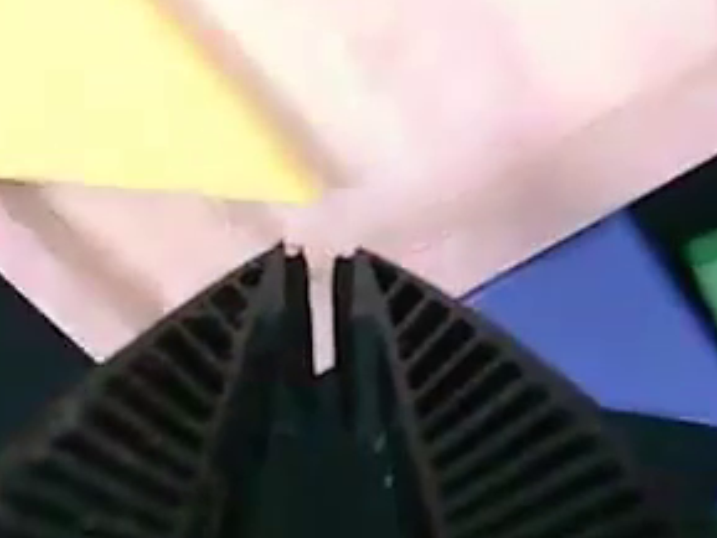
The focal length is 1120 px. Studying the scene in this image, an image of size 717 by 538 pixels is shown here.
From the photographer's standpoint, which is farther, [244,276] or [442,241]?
[442,241]

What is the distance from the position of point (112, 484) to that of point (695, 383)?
0.107 metres

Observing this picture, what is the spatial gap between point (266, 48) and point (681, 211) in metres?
0.066

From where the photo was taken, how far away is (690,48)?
0.487 ft

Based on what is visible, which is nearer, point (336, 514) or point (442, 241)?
point (442, 241)

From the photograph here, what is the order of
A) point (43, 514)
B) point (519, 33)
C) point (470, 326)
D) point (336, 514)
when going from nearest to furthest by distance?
point (43, 514) → point (470, 326) → point (519, 33) → point (336, 514)

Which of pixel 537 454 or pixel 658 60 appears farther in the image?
pixel 658 60

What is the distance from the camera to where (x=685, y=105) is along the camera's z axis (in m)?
0.153

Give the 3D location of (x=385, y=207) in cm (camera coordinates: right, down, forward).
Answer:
(0.4, -0.9, 16.7)

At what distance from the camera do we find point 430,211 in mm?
167

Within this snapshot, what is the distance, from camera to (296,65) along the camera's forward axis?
0.505 feet

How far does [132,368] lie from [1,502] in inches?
0.78

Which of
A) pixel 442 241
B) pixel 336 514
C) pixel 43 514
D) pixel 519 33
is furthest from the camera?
pixel 336 514

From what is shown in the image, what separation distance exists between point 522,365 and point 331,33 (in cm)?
6.0

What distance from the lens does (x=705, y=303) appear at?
0.573 ft

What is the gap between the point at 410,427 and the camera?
0.104m

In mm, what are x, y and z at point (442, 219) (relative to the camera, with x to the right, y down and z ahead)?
(13, -7, 168)

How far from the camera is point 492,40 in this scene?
150 millimetres

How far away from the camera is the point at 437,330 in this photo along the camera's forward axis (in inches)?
4.61

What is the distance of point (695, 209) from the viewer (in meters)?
0.166

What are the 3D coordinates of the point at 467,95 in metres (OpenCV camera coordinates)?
(0.015, -0.024, 0.155)

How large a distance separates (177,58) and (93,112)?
15mm

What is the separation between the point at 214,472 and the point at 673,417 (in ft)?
0.336
